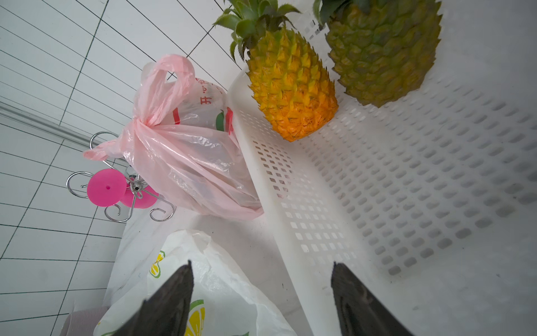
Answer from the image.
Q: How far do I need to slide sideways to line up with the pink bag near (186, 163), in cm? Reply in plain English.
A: Lining my fingers up with the pink bag takes a sideways move of 9.5 centimeters to the left.
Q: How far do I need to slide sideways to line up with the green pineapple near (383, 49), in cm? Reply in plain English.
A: Lining my fingers up with the green pineapple near (383, 49) takes a sideways move of 11.0 centimeters to the right.
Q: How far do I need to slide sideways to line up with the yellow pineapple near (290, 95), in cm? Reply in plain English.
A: Lining my fingers up with the yellow pineapple near (290, 95) takes a sideways move of 3.3 centimeters to the right.
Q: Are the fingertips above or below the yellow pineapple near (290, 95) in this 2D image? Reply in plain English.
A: In the 2D image, the fingertips are below the yellow pineapple near (290, 95).
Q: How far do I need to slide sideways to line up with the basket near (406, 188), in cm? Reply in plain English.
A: Lining my fingers up with the basket takes a sideways move of 15.6 centimeters to the right.
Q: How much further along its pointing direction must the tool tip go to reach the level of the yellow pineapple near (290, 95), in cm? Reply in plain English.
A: The along-axis distance from the fingertips to the yellow pineapple near (290, 95) works out to 17.6 centimeters.
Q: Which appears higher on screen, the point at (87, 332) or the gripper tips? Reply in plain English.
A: The gripper tips are higher in the photo.
